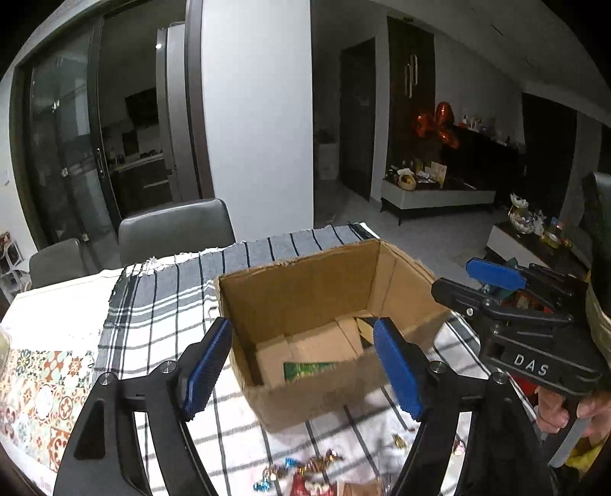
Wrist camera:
Need depth of pixel [248, 320] from the camera.
A. 195 mm B. 308 mm C. 485 mm D. 124 mm
-> B.
So how far is pixel [313, 423] from pixel [272, 160]?
A. 600 mm B. 282 mm C. 2708 mm D. 1274 mm
-> D.
What's the distance to pixel [159, 308] from the camera position?
A. 416 mm B. 194 mm C. 892 mm
-> A.
Tell me which of pixel [272, 160] and pixel [484, 226] sits nearer to the lens.
A. pixel [484, 226] B. pixel [272, 160]
-> B.
